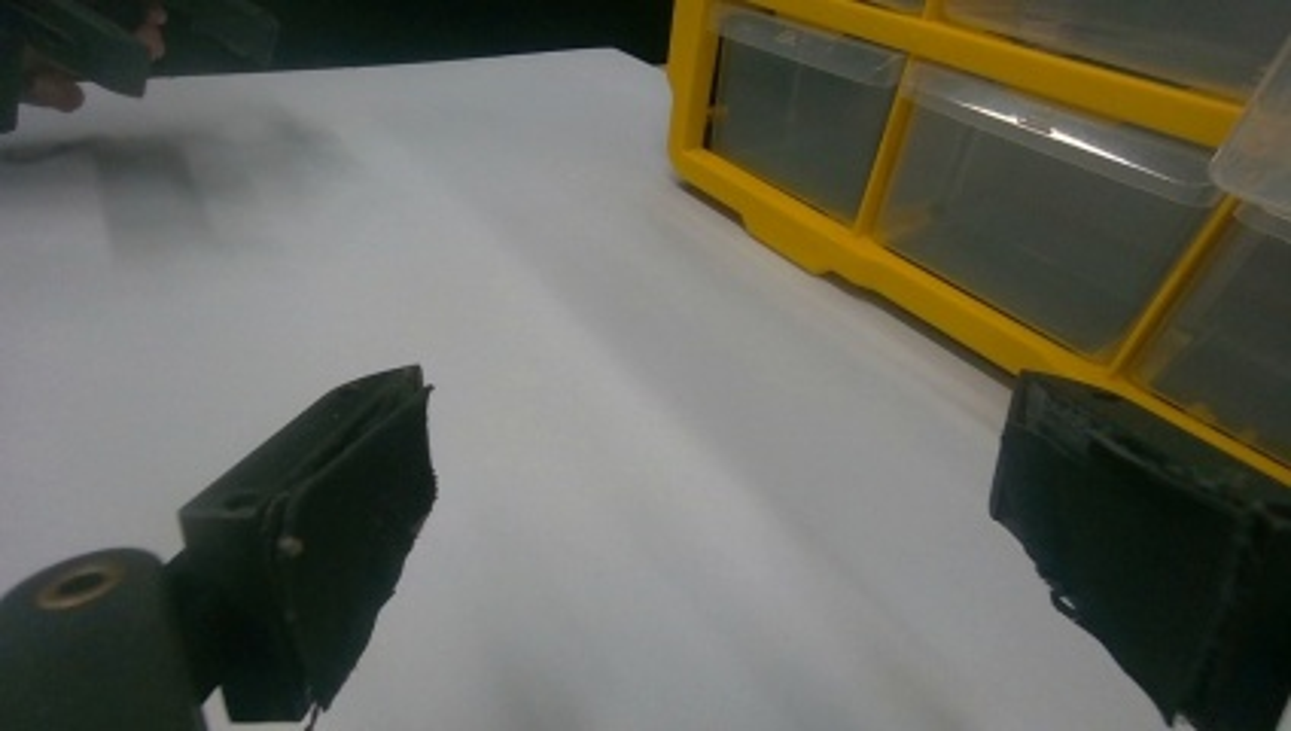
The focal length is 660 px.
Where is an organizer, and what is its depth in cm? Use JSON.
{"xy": [1042, 229], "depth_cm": 25.0}
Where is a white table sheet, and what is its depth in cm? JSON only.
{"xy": [714, 555], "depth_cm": 19.7}
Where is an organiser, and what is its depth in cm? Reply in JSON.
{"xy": [1204, 44], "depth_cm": 19.7}
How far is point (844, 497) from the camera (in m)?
0.219
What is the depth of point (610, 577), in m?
0.188
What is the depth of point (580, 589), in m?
0.184
